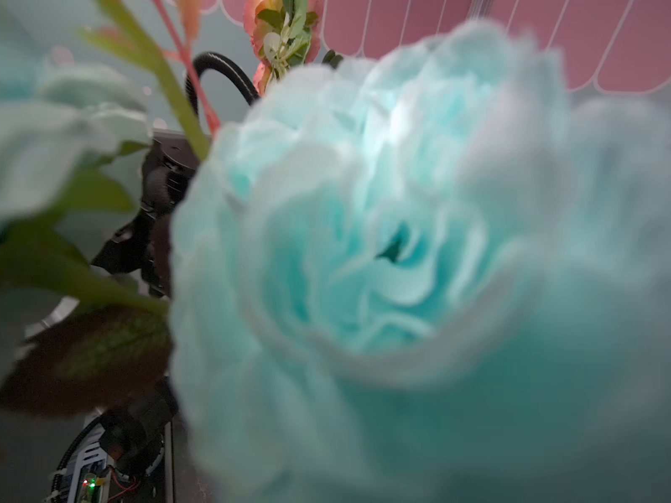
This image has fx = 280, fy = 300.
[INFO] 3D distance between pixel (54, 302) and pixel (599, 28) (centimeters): 88
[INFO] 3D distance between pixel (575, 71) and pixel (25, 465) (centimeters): 116
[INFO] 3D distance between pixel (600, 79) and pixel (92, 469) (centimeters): 108
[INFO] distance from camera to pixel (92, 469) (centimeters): 39
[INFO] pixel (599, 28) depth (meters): 0.58
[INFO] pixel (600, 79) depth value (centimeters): 59
